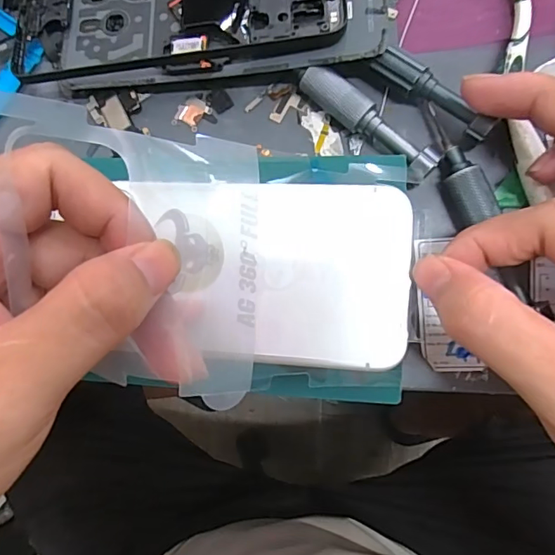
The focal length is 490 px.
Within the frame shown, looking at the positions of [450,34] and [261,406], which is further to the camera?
[261,406]

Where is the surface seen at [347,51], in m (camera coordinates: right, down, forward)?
(0.031, -0.102, 0.226)

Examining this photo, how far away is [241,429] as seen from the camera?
92.7 cm

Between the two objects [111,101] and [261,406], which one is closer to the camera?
[111,101]

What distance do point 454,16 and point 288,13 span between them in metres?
0.08

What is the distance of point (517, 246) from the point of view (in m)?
0.19

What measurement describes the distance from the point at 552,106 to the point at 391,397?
12.7cm

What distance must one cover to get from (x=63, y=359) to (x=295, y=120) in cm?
16.9

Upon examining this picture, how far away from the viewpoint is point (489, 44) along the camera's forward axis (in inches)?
9.31

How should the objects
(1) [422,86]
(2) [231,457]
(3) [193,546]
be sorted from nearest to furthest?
(1) [422,86] → (3) [193,546] → (2) [231,457]

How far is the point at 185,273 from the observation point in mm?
165

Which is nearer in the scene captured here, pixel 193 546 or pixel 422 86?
pixel 422 86

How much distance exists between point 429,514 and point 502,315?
0.37 metres

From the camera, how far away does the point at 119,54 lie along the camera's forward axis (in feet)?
0.80

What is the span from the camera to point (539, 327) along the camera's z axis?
0.17m

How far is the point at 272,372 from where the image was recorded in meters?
0.19

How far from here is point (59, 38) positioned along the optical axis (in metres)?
0.25

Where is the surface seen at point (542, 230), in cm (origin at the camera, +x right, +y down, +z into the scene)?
(9.0, -1.6, 18.0)

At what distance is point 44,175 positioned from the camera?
139 millimetres

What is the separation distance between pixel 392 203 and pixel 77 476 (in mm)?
394

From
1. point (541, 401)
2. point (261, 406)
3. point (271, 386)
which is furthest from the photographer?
point (261, 406)

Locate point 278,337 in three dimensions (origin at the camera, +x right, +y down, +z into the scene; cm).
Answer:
(0.0, 2.2, 18.7)

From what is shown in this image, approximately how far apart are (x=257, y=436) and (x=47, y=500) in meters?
0.51
